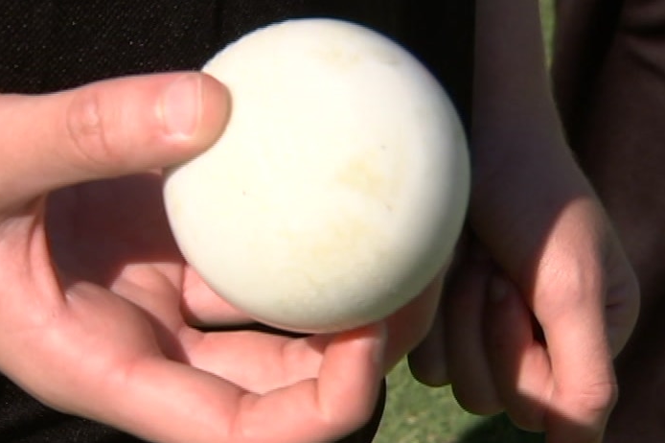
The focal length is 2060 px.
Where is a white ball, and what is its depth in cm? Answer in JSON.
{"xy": [322, 177], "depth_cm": 47.5}
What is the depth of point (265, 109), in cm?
47.8
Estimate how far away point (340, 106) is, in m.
0.48
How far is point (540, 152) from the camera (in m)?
0.60
